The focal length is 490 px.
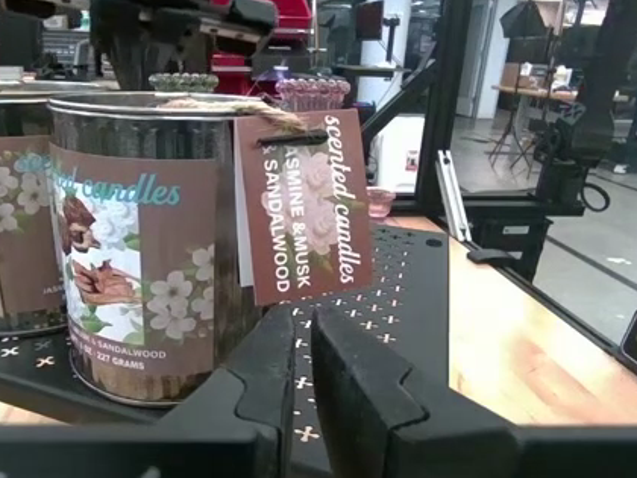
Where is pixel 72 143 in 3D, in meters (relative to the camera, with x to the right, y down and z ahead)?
(-0.068, -0.027, 0.129)

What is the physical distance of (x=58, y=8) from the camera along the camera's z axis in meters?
0.316

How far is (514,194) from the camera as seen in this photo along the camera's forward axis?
0.916 meters

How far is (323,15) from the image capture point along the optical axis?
4434 millimetres

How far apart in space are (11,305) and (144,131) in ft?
0.349

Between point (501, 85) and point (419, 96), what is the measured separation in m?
4.292

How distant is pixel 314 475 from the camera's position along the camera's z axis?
140 millimetres

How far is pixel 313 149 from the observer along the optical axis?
133mm

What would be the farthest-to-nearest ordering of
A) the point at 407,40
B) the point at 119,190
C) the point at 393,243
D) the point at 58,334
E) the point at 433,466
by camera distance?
the point at 407,40, the point at 393,243, the point at 58,334, the point at 119,190, the point at 433,466

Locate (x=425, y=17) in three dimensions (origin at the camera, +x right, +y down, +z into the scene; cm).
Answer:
(91.9, -193.6, 443.7)

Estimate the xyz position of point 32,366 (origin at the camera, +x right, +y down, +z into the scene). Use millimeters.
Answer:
(-101, 45, 162)

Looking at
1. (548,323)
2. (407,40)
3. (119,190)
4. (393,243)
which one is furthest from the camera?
(407,40)

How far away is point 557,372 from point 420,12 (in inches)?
179.72

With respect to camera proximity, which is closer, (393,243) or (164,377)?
(164,377)

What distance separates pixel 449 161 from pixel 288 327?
2.546 feet

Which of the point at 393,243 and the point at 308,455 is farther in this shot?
the point at 393,243

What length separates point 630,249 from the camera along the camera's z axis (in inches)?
127.67

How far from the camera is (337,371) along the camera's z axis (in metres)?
0.084

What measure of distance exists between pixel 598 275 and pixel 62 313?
3110mm

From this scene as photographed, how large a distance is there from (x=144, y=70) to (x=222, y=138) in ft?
0.743

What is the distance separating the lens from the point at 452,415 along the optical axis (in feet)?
0.206

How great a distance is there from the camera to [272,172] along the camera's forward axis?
13.0 centimetres

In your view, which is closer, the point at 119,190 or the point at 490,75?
the point at 119,190
